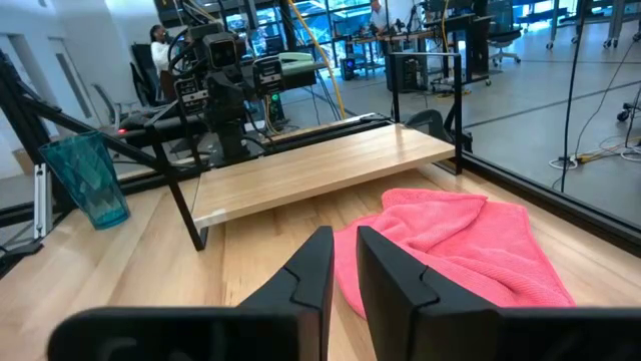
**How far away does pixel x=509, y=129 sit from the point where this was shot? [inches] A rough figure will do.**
114 inches

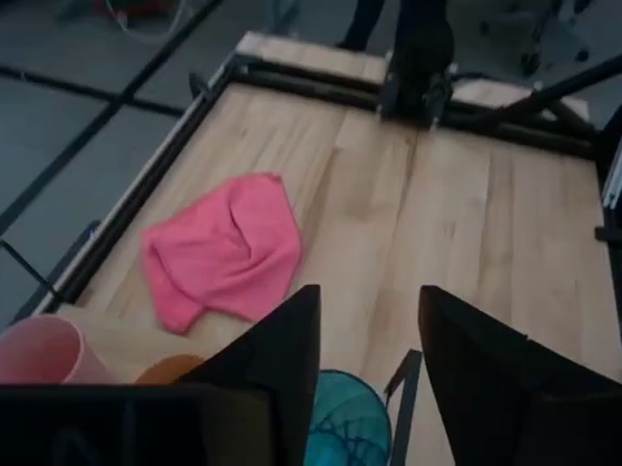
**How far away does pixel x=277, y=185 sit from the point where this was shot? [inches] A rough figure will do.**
27 inches

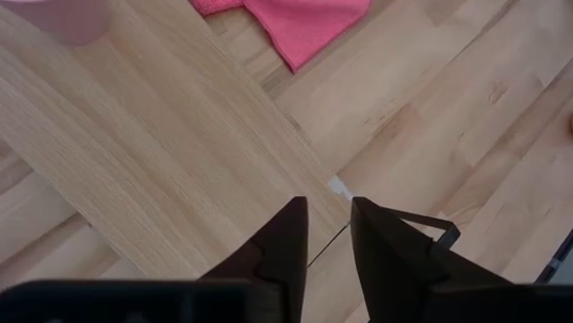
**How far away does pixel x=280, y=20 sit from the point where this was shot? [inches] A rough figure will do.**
15 inches

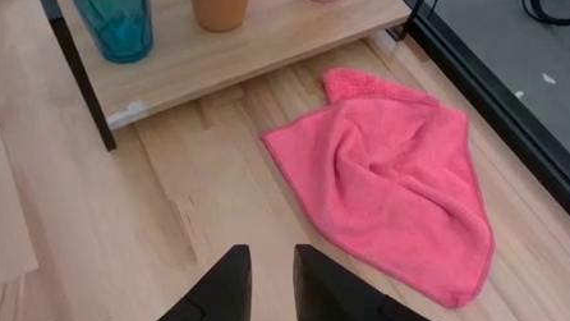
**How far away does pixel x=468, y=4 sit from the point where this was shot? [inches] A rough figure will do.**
82 inches

